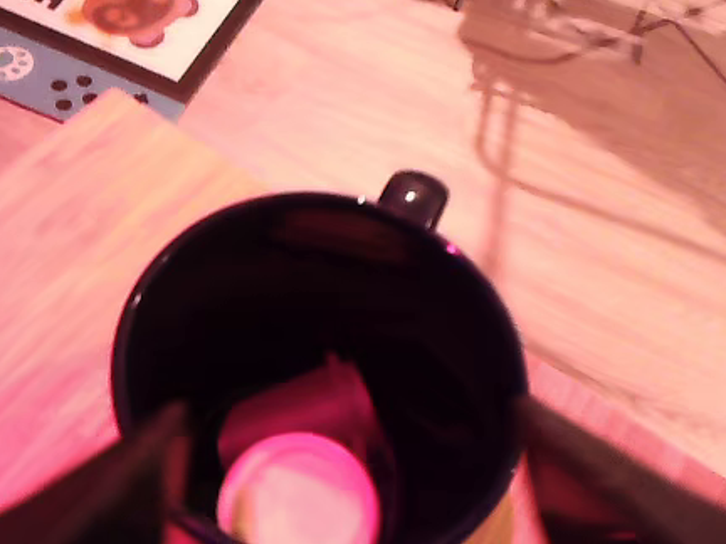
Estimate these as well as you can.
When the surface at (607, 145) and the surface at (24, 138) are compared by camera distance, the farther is the surface at (607, 145).
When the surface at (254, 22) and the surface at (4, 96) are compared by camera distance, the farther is the surface at (254, 22).
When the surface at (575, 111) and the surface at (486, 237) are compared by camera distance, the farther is the surface at (575, 111).
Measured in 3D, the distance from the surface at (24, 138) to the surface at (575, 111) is 97 centimetres.
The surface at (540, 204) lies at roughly 130 centimetres from the camera.
